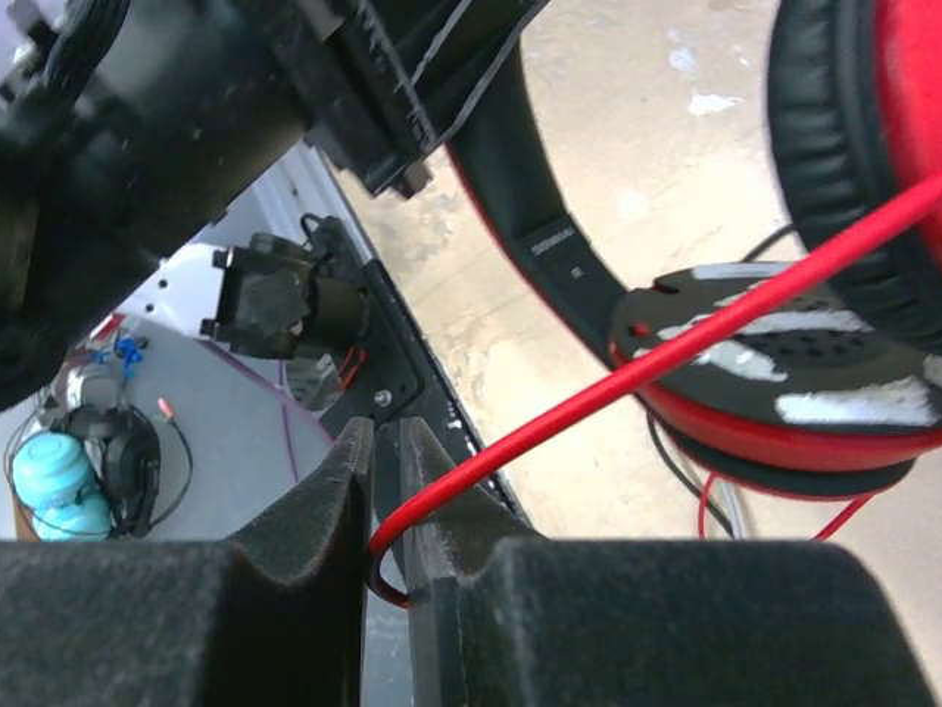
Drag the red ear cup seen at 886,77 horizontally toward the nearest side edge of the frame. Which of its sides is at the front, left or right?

Right.

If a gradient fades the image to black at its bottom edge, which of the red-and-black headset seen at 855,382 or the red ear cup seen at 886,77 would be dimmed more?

The red-and-black headset.

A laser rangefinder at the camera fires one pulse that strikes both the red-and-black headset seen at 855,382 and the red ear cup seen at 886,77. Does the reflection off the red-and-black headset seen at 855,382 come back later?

Yes.

